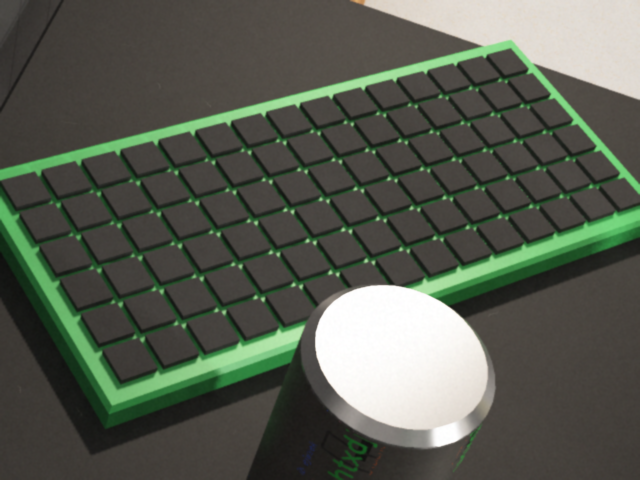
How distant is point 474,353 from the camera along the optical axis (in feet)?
1.698

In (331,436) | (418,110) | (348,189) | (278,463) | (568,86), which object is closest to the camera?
(331,436)

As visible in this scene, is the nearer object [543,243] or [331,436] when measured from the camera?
[331,436]

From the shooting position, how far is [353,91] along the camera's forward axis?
750mm

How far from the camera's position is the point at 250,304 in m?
0.647

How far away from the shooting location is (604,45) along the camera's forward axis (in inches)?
80.00

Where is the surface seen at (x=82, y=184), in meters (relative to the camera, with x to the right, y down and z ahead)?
(-0.101, -0.024, 0.668)

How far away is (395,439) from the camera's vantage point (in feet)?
1.607

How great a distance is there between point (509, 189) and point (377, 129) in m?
0.068

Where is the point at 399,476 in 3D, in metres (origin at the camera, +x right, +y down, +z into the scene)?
(0.025, 0.076, 0.503)

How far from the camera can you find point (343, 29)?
2.644 ft

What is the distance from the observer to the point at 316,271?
668 mm

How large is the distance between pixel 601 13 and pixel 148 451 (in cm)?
158.0

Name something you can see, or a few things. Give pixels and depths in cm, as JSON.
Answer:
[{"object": "keyboard", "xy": [302, 219], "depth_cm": 68.7}]

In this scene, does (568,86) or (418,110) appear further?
(568,86)

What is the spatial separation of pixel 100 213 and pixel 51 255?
0.032 metres

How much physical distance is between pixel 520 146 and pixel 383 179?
0.077 m

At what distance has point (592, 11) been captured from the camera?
2.075 m
